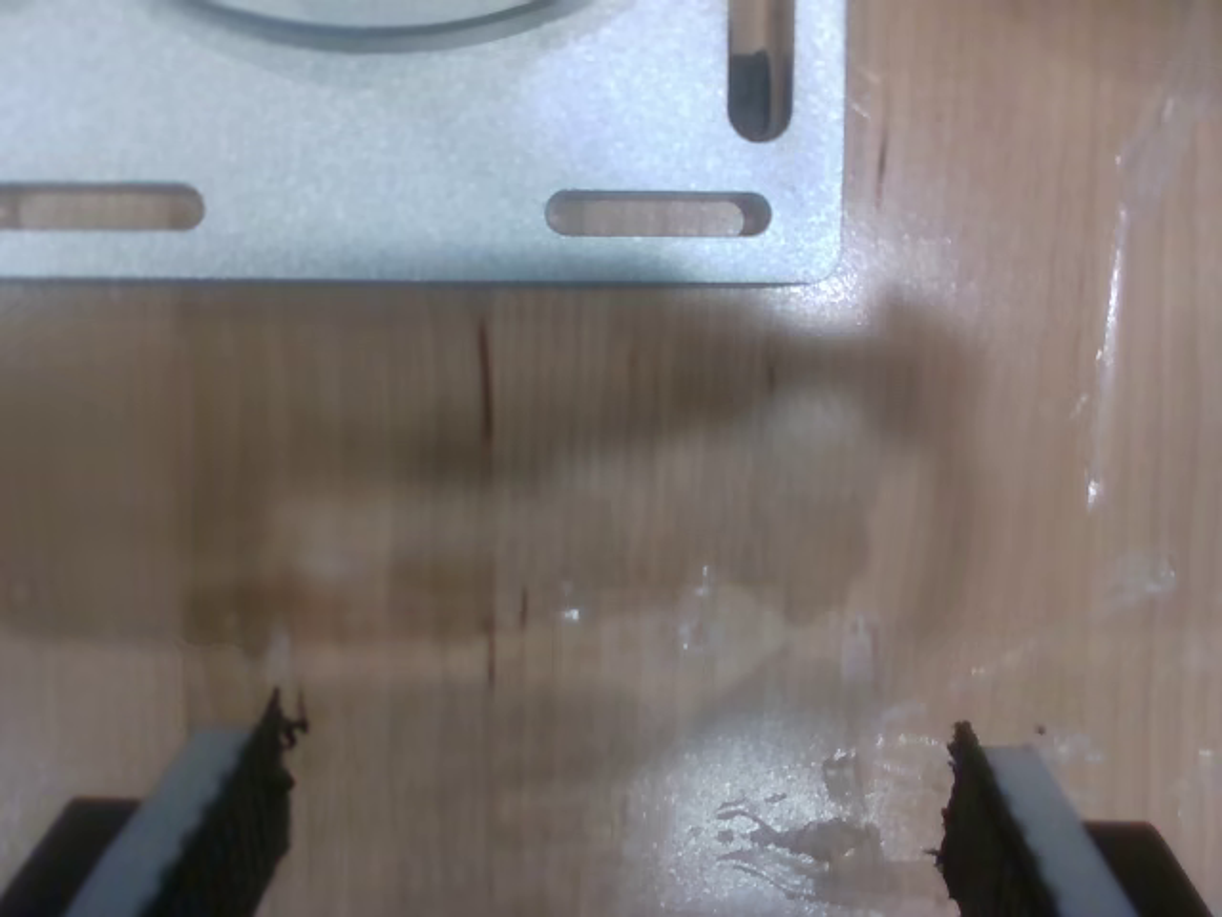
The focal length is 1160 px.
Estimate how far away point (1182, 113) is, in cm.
17.5
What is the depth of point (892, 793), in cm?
18.3
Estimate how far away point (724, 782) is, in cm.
18.0
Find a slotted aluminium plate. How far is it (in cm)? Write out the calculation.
Position in the image: (419, 153)
Edges: (422, 54), (422, 277)
Size in the image = 277 - 54 = 223 px
Physical size ≈ 2.9 cm
Depth = focal length · physical size / size in the image = 1160 · 2.9 / 223 = 15.1 cm
